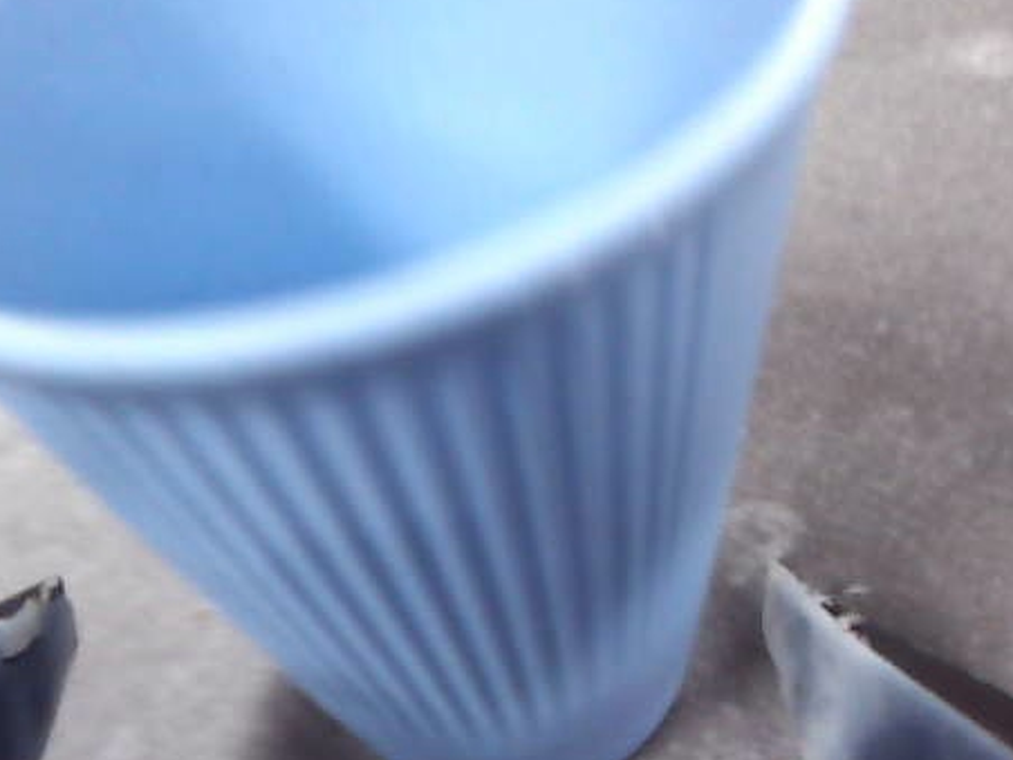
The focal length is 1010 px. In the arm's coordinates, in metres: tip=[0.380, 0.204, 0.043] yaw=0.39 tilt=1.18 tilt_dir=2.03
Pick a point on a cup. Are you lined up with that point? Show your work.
Cup: pixel (370, 348)
Where the gripper would land if lowered vertically: (459, 714)
Gap right in the image ≈ 0.009 m (measured parallel to the ground, though from here the point appears left of the landing spot)
Gap up in the image ≈ -0.033 m (measured parallel to the ground, though from here the point appears above the landing spot)
Image right, in the arm's axes = (cos(yaw), sin(yaw)) = (cos(0.39), sin(0.39)) = (0.925, 0.380)
Image up, in the arm's axes = (-sin(yaw), cos(yaw)) = (-0.380, 0.925)
Move = gap right × image right + gap up × image up = 0.009 × (0.925, 0.380) + (-0.033) × (-0.380, 0.925) = (0.021, -0.027) m
Target = tip + move = (0.380, 0.204) + (0.021, -0.027) = (0.401, 0.177) m
Length of the move = √(0.021² + (-0.027)²) = 0.034 m
Lined up (within 0.02 m)? 0.034 ≥ 0.02, so no
